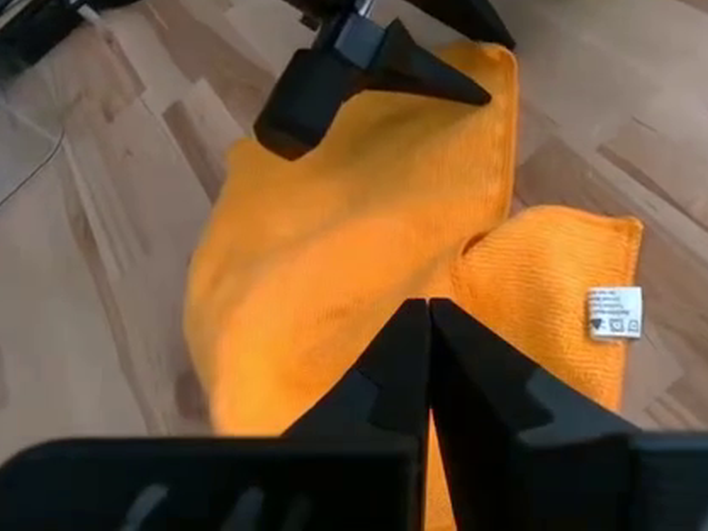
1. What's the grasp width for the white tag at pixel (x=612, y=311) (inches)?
Probably around 0.8 inches.
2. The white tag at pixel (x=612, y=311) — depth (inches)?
Maybe 8.8 inches.
